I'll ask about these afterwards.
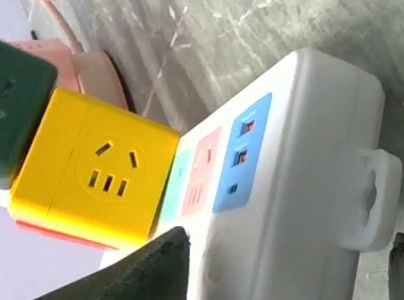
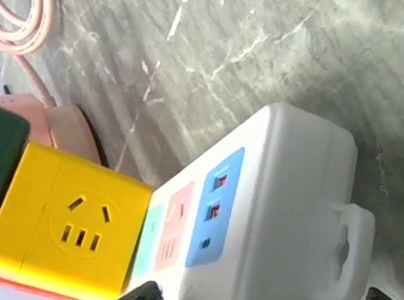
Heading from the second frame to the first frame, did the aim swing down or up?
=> Down
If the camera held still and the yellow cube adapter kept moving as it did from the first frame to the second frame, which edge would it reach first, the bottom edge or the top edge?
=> The bottom edge
